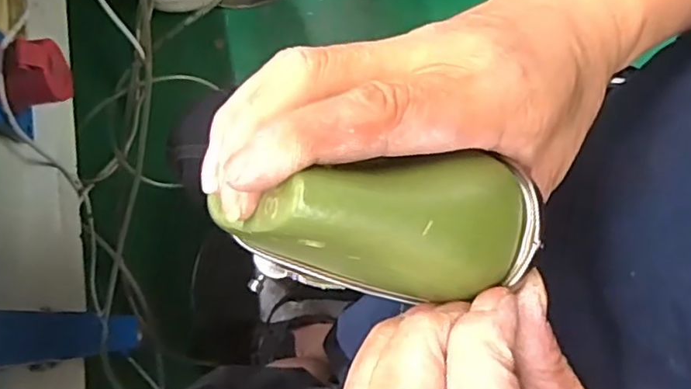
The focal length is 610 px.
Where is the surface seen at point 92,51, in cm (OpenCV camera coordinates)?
(-41.0, -23.2, 98.2)

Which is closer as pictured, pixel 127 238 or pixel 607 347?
pixel 607 347

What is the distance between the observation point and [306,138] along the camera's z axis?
16.8cm

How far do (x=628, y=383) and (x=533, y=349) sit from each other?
67mm

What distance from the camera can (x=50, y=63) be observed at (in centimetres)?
64.4

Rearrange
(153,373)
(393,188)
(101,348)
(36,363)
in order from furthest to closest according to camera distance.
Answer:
(153,373) > (101,348) > (36,363) > (393,188)

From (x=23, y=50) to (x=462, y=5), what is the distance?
0.81 metres

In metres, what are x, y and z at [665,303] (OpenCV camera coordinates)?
(0.108, 0.037, 0.208)

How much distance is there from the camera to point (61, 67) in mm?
660

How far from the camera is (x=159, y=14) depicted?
1.08 m

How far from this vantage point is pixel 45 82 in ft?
2.17

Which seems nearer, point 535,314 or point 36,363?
point 535,314

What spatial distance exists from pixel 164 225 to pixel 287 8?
45.5 cm

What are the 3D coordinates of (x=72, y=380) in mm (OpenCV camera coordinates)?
(-323, 219, 723)

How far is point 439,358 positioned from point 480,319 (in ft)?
0.05

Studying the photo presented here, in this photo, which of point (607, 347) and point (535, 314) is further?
point (607, 347)

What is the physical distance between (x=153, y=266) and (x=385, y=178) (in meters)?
0.87

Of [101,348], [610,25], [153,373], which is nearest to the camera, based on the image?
[610,25]

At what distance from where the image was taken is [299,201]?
0.17 meters

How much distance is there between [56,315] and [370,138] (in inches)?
25.33

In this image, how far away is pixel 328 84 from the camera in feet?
0.61

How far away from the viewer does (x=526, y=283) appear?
19.5 centimetres

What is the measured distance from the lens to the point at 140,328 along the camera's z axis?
97.5 centimetres
